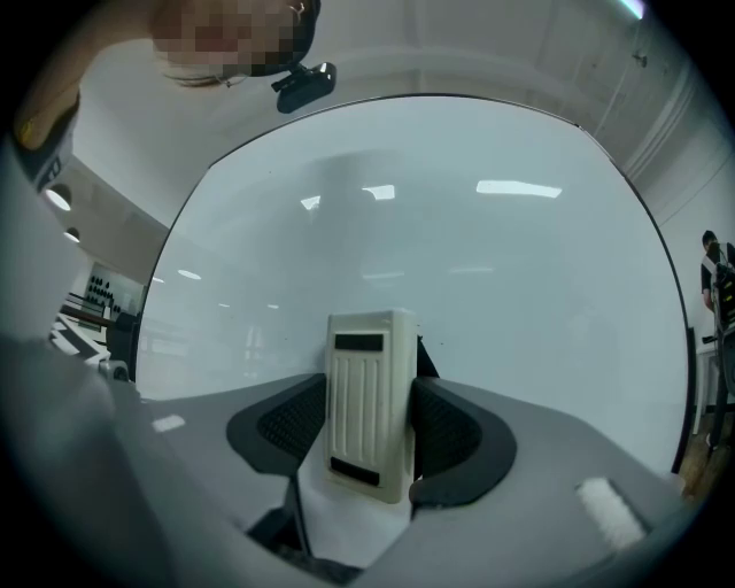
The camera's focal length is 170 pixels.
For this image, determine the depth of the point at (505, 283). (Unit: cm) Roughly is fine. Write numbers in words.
thirteen centimetres
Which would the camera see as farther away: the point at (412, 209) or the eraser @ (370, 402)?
the point at (412, 209)
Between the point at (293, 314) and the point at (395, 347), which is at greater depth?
the point at (293, 314)
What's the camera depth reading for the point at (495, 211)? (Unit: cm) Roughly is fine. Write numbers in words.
fifteen centimetres
